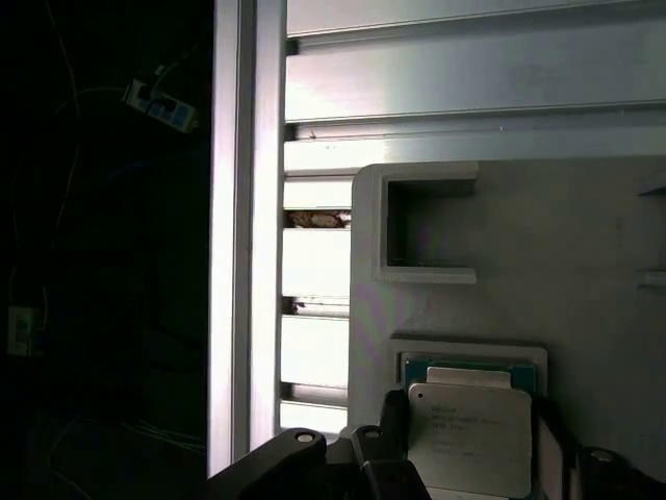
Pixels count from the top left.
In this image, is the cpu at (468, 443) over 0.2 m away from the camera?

no

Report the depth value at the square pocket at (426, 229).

Depth: 0.162 m.

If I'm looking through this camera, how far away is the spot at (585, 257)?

0.148 m.

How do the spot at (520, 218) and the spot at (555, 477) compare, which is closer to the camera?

Looks like the spot at (555, 477).

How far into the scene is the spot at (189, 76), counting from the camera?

Approximately 1.087 m.

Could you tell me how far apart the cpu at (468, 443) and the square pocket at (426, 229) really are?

That's roughly 0.078 m.

